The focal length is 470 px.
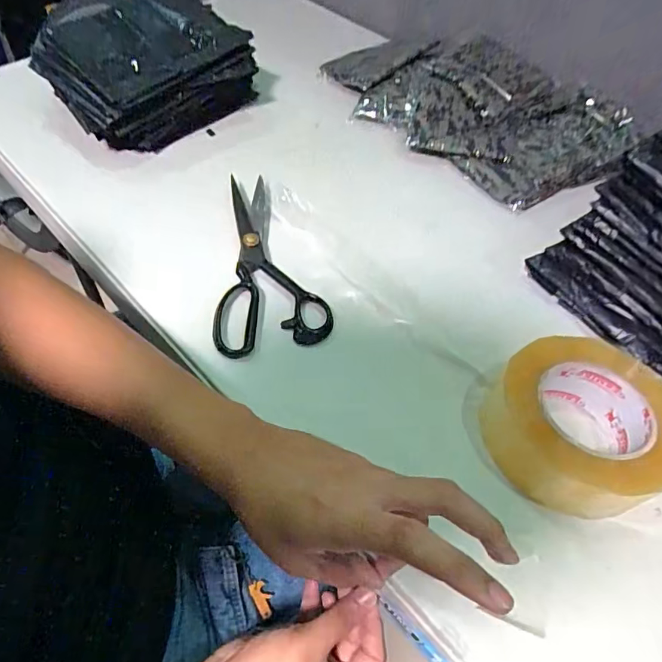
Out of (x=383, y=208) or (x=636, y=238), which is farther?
(x=383, y=208)

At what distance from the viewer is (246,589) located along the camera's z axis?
0.434 meters

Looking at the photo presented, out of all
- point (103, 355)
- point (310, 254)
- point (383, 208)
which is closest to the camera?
point (103, 355)

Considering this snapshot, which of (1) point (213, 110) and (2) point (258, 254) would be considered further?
(1) point (213, 110)

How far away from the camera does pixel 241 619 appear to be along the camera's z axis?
0.422m

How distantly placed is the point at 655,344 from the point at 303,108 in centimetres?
50.4

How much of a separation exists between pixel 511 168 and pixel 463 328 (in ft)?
0.795

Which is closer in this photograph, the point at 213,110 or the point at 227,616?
the point at 227,616

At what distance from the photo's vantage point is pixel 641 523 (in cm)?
36.6

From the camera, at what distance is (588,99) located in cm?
64.7

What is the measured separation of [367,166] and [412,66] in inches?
6.83

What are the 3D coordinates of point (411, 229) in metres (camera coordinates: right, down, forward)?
(0.083, -0.110, 0.545)

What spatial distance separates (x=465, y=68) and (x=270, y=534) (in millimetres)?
607

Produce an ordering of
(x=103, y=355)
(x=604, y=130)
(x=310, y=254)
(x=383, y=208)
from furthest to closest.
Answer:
(x=604, y=130) > (x=383, y=208) > (x=310, y=254) > (x=103, y=355)

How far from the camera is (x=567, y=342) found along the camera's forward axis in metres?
0.403

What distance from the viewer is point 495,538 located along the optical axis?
262 mm

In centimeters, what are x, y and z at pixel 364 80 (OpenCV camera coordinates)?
(3.7, -33.3, 66.9)

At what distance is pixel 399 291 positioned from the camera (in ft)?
1.583

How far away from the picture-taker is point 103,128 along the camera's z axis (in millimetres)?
534

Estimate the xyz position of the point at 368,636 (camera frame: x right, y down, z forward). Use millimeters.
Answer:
(25, 228, 341)

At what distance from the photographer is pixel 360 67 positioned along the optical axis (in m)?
0.691

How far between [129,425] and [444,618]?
245 millimetres

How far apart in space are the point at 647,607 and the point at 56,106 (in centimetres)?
80.3
